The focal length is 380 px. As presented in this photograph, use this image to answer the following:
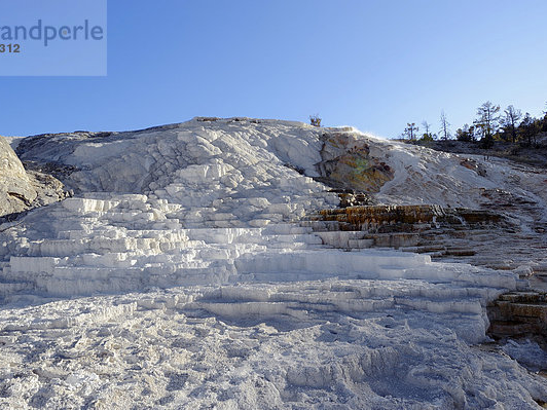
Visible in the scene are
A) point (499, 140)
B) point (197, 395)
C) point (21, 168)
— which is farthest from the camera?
point (499, 140)

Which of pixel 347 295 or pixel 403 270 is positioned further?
pixel 403 270

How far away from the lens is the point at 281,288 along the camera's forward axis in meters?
5.10

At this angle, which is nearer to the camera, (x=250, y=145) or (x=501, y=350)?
(x=501, y=350)

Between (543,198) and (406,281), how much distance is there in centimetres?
864

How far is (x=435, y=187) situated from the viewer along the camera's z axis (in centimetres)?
1226

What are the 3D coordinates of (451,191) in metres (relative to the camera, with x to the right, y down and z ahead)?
(5.60, -0.42, 12.05)

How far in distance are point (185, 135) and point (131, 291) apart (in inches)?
332

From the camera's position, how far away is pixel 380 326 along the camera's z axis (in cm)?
410

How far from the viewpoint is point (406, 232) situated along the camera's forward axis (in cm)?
838

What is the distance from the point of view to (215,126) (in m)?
15.0

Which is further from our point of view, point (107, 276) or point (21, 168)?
point (21, 168)

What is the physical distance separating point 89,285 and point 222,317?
2.19 metres

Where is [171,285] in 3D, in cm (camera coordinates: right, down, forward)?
(-153, 120, 556)

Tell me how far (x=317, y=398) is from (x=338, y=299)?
1.99 meters

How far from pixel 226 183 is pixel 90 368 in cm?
804

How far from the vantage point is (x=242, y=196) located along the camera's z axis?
34.0 ft

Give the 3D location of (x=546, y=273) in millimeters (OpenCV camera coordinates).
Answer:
(4021, 1016, 5700)

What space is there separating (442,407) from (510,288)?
9.35 ft

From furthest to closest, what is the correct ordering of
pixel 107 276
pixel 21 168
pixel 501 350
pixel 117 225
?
pixel 21 168 → pixel 117 225 → pixel 107 276 → pixel 501 350

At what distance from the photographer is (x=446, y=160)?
13.8 metres

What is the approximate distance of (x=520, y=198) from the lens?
11284mm

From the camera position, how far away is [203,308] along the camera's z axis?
479 centimetres
